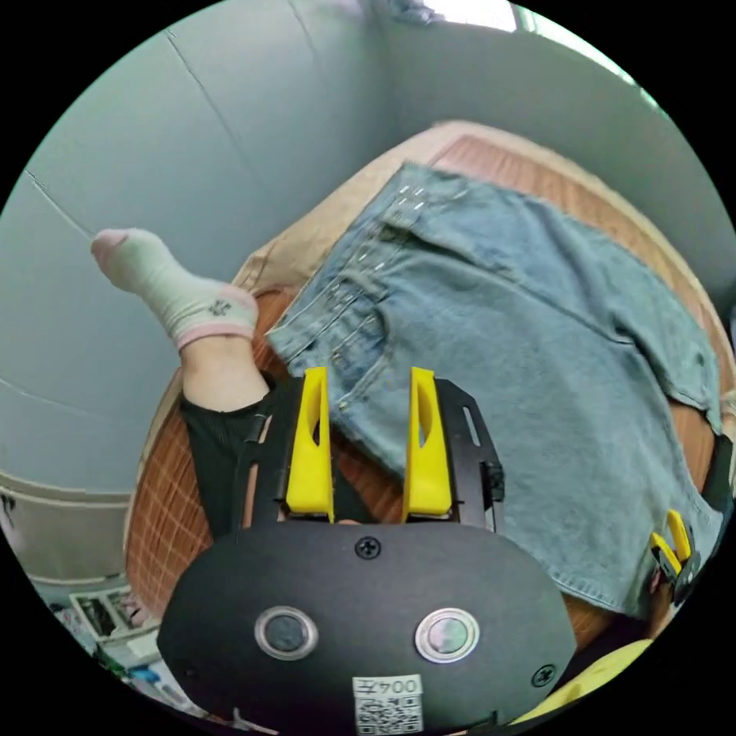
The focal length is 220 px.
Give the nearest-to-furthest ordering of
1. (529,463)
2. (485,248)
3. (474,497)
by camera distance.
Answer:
1. (474,497)
2. (529,463)
3. (485,248)

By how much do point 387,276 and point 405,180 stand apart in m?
0.25

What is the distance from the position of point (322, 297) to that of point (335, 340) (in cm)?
6.5

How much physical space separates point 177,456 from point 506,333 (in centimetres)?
47.7

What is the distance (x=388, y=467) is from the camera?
0.698ft

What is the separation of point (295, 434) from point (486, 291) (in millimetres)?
265

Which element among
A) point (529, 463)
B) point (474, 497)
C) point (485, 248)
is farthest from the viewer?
point (485, 248)

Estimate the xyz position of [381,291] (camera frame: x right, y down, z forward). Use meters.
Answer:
(0.016, -0.093, 0.262)

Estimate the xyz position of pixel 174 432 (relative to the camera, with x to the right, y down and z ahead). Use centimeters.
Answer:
(-29.6, 9.7, 25.6)

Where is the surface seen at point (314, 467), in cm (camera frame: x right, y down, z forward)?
(-1.8, 3.4, 7.0)

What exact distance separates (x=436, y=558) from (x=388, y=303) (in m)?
0.25

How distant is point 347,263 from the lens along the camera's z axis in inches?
11.12

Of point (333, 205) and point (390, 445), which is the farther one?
point (333, 205)

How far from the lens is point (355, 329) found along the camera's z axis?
26.4cm

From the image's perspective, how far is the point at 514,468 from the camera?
191mm

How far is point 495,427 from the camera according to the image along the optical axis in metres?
0.20

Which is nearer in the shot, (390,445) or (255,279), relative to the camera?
(390,445)

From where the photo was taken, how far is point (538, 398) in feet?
0.66

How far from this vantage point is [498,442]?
0.20 meters

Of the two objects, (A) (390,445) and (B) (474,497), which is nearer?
(B) (474,497)

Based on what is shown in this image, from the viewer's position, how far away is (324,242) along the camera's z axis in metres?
0.30

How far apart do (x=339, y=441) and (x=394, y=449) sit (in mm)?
64

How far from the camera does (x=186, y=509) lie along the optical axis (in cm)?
22.3
